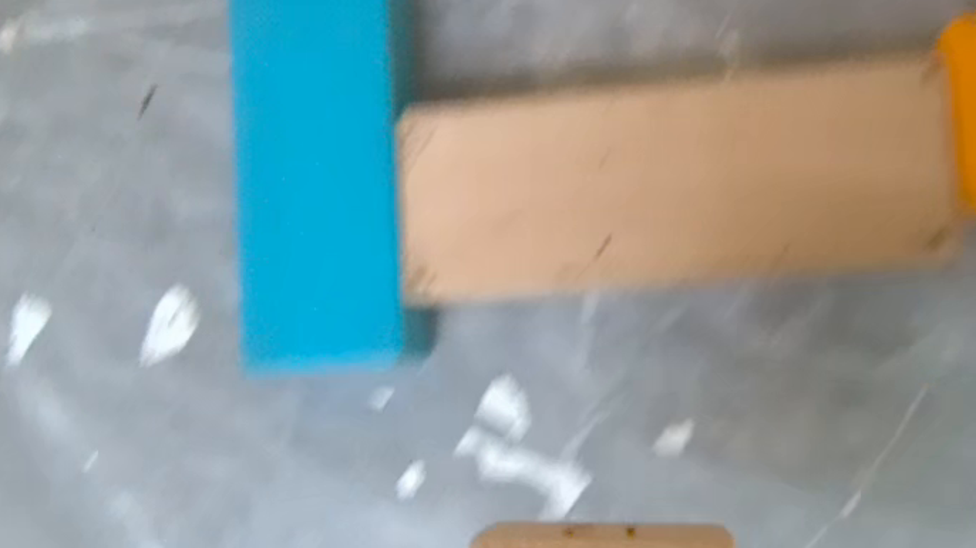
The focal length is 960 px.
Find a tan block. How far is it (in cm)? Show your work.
Position in the image: (679, 184)
Edge pixels: (401, 212), (955, 154)
Size in pixels = sqrt((955 - 401)^2 + (212 - 154)^2) = 557 px
Actual size: about 9.0 cm
Depth = focal length * actual size / size in pixels = 960 * 9.0 / 557 = 15.5 cm
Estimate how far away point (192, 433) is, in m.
0.18
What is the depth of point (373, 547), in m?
0.18
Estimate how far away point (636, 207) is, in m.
0.16
